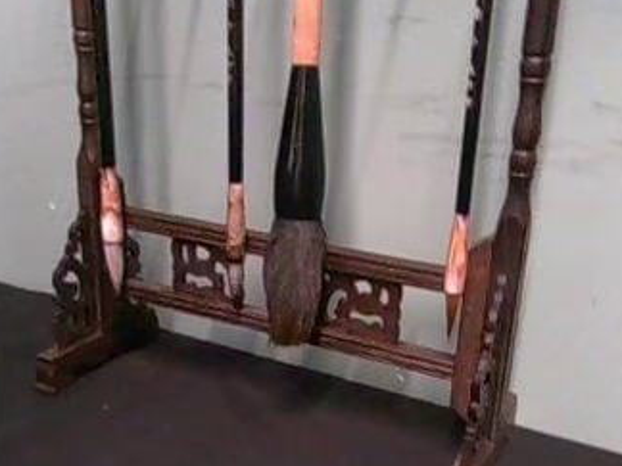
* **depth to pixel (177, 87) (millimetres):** 483
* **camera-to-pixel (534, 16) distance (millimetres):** 314
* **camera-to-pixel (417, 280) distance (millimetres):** 368
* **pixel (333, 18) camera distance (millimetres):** 419
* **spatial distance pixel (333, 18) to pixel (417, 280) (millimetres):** 154
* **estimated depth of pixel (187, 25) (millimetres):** 468
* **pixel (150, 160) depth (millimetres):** 508
